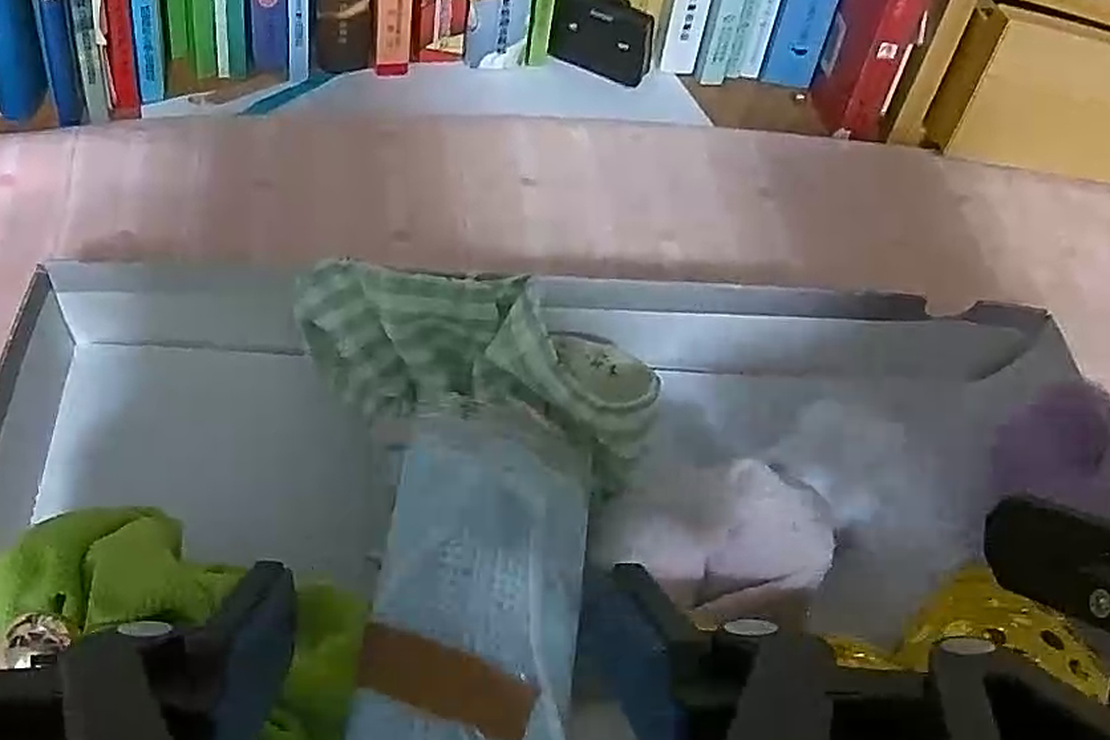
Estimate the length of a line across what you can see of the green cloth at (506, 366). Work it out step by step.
True span ≈ 8.3 cm
Edge pixels: (296, 302), (654, 412)
Span in pixels = √((654 − 296)² + (412 − 302)²) = 375 px
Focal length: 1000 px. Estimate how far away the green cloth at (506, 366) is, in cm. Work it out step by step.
Depth = focal length × true span / span in pixels = 1000 × 8.3 / 375 = 22.1 cm
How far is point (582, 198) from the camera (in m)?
0.330
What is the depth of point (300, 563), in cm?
23.5
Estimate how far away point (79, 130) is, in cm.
32.5
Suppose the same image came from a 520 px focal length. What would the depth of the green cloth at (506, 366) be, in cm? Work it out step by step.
Depth = focal length × true span / span in pixels = 520 × 8.3 / 375 = 11.5 cm
